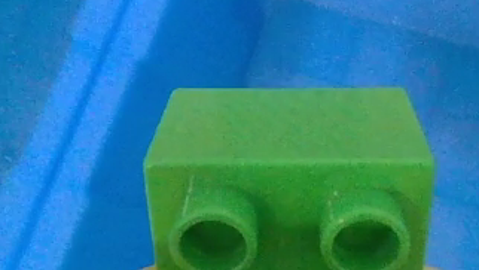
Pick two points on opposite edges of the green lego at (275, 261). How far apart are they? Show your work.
True size ≈ 3.1 cm
Endpoints: (156, 261), (423, 261)
Size in the image = 423 − 156 = 267 px
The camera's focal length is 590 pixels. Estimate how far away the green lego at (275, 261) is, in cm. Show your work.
Distance from the camera = focal length × true size ÷ size in the image = 590 × 3.1 ÷ 267 = 6.9 cm
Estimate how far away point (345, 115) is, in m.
0.07
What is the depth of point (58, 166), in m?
0.15
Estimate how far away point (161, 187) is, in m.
0.06
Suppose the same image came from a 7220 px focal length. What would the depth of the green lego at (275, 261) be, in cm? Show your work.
Distance from the camera = focal length × true size ÷ size in the image = 7220 × 3.1 ÷ 267 = 83.8 cm
